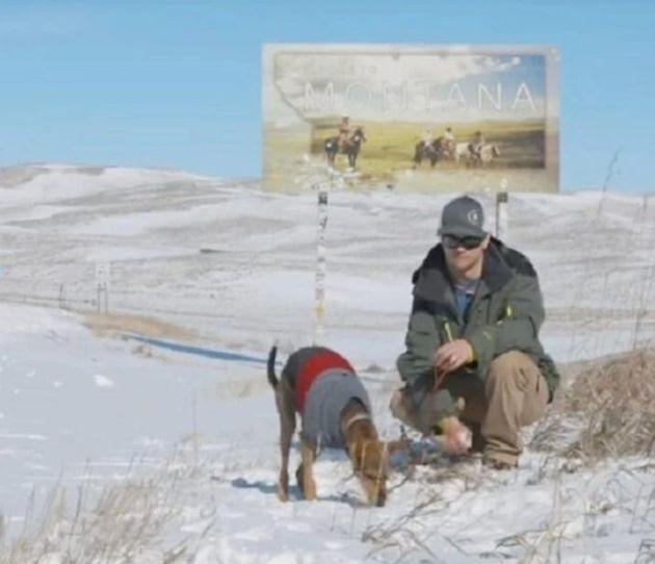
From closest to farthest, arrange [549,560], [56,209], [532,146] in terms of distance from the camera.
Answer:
[549,560] < [532,146] < [56,209]

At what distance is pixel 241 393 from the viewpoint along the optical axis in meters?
13.4

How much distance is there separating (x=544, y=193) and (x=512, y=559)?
14.7m

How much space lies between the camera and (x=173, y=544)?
4.43m

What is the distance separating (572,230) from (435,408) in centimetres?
3601

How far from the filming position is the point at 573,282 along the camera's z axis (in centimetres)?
3228

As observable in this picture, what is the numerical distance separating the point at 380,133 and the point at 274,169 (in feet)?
4.45

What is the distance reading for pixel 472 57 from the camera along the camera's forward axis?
17.9 metres

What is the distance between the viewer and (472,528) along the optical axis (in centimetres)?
491

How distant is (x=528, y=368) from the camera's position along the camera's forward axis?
6402mm

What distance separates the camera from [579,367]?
1027cm

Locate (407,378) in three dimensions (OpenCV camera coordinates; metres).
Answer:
(0.33, 0.40, 6.51)

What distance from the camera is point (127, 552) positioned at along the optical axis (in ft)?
13.6

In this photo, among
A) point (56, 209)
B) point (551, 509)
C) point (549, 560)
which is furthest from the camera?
point (56, 209)

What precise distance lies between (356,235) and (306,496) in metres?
38.5

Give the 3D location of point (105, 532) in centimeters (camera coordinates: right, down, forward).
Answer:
(-61, 69, 426)

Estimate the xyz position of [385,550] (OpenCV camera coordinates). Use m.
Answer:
(0.16, 0.76, 4.38)

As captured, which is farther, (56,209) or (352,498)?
(56,209)

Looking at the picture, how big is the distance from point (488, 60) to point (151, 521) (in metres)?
13.7

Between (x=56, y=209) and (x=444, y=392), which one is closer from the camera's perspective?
(x=444, y=392)

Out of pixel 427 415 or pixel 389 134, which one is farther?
pixel 389 134

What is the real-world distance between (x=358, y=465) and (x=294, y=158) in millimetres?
12400

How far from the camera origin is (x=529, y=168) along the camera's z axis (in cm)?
1812
